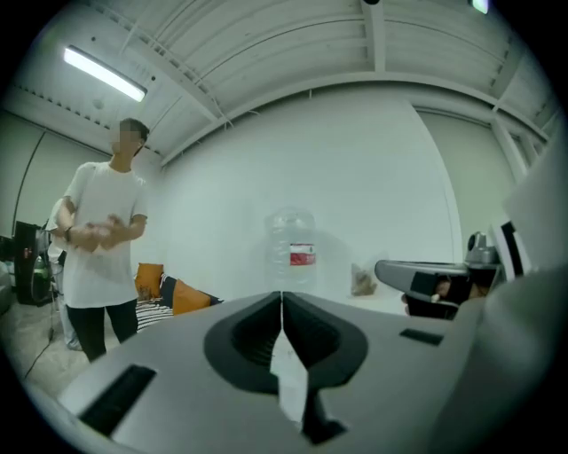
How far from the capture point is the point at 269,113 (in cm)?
122.1

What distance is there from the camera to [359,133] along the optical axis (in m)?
0.830

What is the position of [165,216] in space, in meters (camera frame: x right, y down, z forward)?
(-1.870, -0.168, 1.715)

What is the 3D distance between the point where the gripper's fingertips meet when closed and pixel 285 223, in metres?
0.520

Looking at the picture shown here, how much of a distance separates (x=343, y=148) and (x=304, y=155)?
0.302 m

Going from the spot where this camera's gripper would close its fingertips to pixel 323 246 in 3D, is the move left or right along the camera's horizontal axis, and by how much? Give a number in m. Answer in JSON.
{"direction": "right", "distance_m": 0.242}

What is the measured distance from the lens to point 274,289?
610mm

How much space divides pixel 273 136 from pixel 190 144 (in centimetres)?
146.5

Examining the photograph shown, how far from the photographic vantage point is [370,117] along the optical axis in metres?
0.809

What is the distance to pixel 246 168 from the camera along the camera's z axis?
1180 mm

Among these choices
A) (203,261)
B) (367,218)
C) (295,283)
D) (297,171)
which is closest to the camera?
(295,283)

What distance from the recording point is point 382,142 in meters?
0.759

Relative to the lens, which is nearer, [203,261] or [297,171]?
[297,171]

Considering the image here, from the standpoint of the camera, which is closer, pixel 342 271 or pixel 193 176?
pixel 342 271

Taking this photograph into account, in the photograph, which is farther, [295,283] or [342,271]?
[342,271]

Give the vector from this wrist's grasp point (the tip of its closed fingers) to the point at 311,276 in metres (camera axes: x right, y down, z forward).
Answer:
(0.131, 0.188, 0.519)

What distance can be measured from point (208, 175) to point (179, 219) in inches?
27.86

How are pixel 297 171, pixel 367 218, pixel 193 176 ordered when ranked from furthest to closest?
pixel 193 176
pixel 297 171
pixel 367 218

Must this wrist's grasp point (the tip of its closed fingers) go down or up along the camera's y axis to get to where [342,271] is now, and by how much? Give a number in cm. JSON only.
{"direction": "down", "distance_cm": 21.6}

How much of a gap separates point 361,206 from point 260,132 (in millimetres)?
1203

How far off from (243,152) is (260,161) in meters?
0.285

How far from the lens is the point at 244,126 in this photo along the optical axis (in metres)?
1.331

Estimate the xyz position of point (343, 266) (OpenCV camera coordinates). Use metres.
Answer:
(0.363, 0.237, 0.750)

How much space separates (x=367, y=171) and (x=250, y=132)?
1.238 m

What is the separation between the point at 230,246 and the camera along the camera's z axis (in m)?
1.095

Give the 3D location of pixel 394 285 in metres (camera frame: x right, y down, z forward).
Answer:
(0.125, 0.065, 0.119)

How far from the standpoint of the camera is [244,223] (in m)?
1.077
